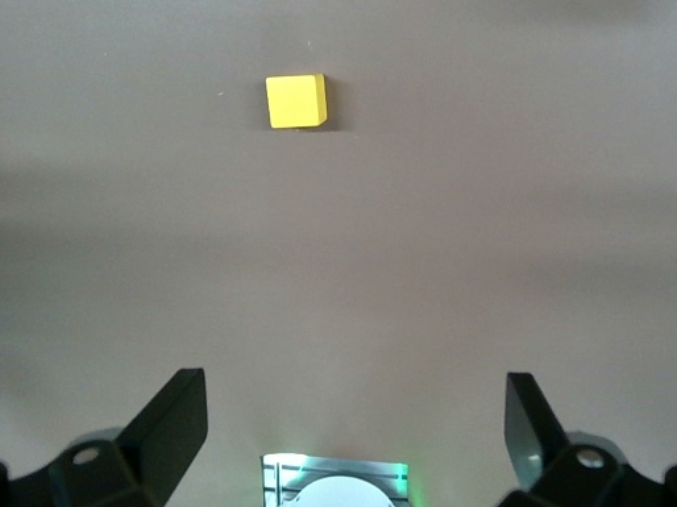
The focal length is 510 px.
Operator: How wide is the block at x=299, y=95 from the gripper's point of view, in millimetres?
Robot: 56 millimetres.
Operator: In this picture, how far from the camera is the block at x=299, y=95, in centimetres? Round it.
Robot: 50 centimetres.
